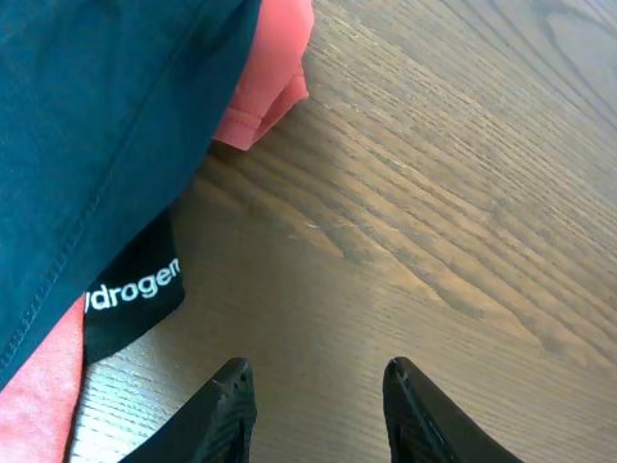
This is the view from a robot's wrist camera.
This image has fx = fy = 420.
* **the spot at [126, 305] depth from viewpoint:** 166 millimetres
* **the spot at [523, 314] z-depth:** 277 millimetres
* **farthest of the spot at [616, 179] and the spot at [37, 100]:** the spot at [616, 179]
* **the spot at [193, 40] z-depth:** 179 millimetres
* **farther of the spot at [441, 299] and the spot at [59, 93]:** the spot at [441, 299]
